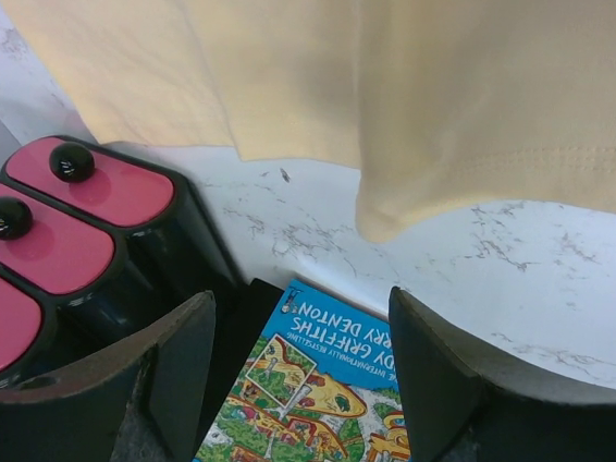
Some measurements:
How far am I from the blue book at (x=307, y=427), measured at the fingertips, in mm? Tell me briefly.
178 mm from the fingertips.

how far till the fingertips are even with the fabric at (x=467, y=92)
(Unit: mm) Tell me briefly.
Still 55 mm.

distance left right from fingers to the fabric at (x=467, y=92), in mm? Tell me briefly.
Should be 59 mm right.

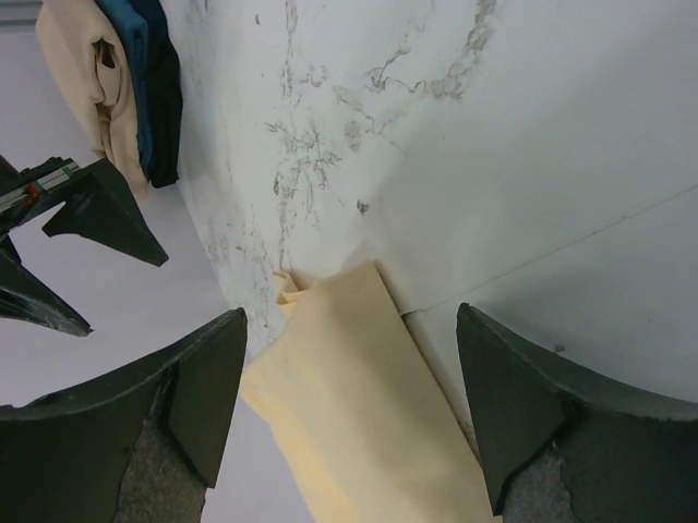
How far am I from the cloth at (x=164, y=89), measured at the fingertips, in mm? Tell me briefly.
356 mm from the fingertips.

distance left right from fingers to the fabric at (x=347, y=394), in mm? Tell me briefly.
Should be 2 mm left.

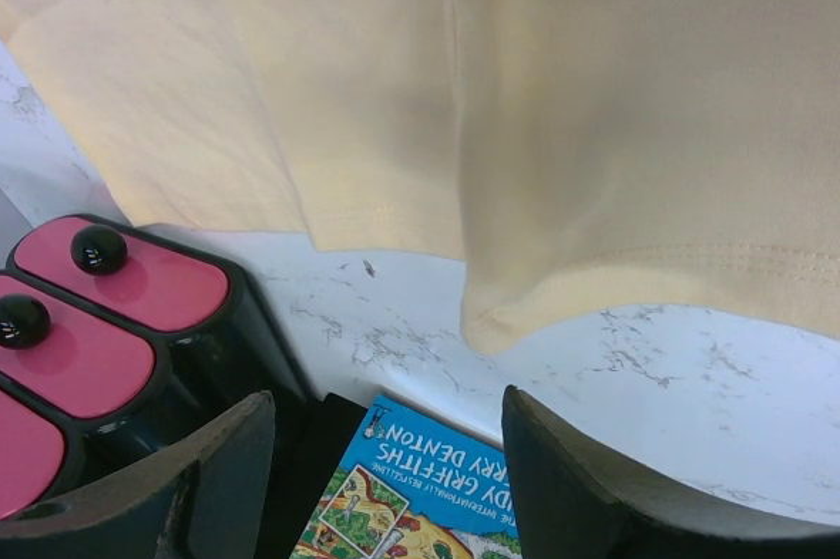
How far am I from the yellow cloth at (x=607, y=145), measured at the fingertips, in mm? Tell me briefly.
92 mm from the fingertips.

